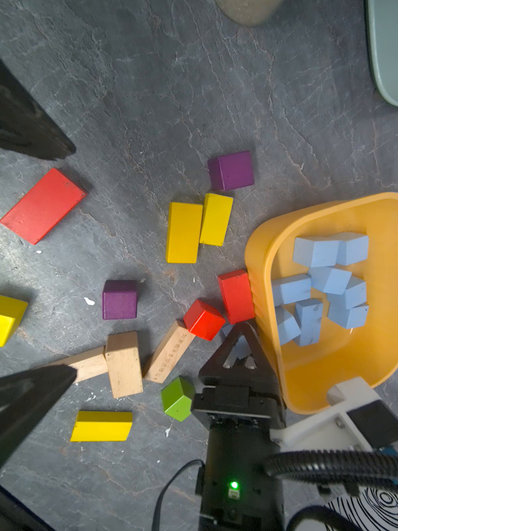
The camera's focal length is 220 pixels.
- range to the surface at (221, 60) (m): 0.191
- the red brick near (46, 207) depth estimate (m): 0.180
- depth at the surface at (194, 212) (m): 0.213
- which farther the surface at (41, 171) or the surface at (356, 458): surface at (41, 171)
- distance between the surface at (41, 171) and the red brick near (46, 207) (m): 0.033
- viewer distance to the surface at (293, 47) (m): 0.202
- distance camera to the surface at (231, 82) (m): 0.199
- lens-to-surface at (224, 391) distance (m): 0.187
